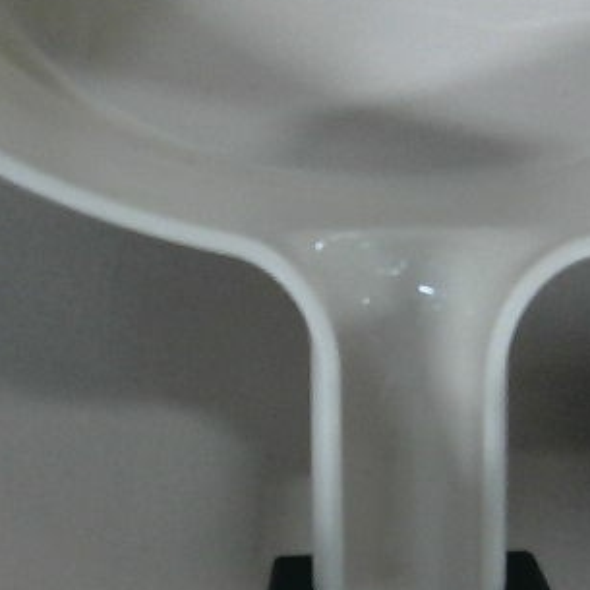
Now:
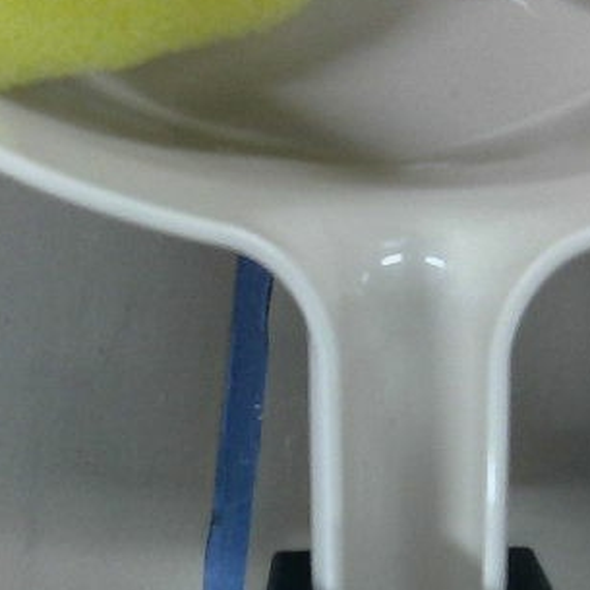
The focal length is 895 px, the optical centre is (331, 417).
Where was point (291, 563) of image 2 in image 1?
on the gripper
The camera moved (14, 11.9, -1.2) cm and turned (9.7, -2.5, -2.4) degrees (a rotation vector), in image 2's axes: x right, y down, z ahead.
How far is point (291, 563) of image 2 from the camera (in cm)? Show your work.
Match in image 1: it moves with the camera, so can't triangulate
Depth ~ 14.6 cm
